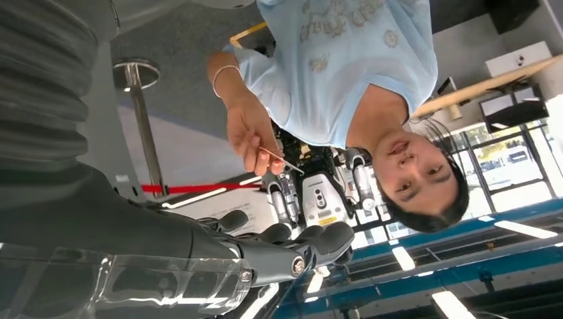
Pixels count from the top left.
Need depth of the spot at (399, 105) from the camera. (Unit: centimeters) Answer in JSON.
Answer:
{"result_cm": 70.0}
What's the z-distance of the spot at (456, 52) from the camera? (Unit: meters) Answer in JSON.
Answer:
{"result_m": 2.372}
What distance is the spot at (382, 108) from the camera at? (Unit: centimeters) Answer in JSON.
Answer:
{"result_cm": 69.0}
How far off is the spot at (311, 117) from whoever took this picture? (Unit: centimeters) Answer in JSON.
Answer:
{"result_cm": 72.7}
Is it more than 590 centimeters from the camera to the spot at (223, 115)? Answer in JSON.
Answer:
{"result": false}
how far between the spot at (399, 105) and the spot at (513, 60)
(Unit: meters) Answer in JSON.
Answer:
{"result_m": 1.994}
